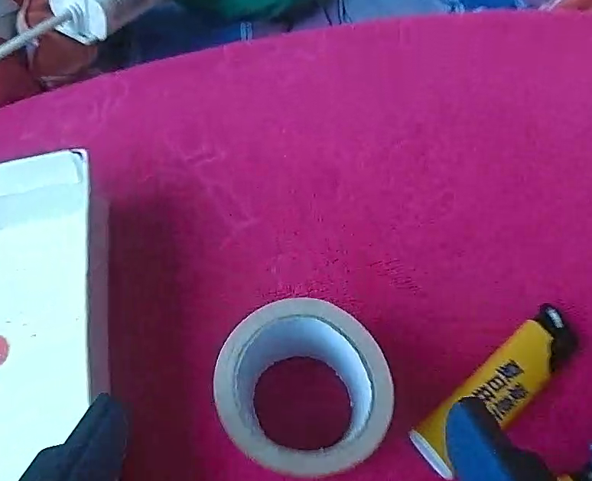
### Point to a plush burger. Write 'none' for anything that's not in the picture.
none

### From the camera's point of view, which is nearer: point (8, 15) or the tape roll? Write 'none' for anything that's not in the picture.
The tape roll is closer.

